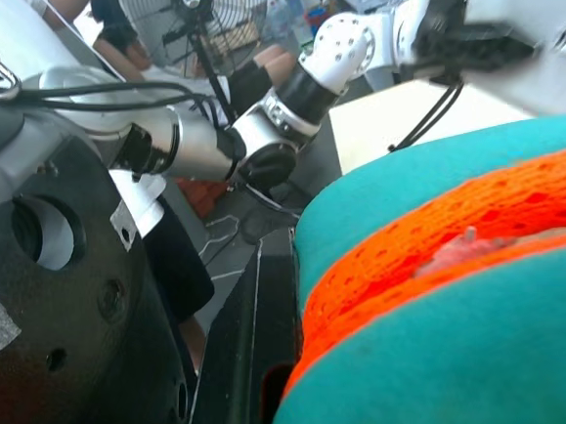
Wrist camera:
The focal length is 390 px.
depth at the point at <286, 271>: 0.072 m.
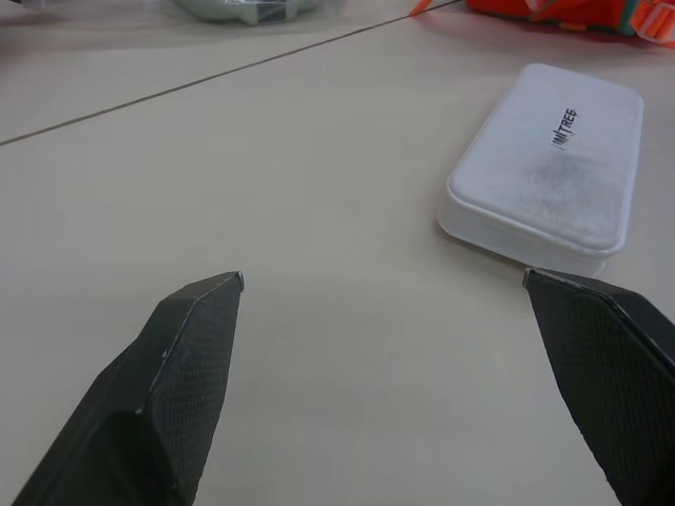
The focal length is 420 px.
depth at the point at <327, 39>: 0.370 m.
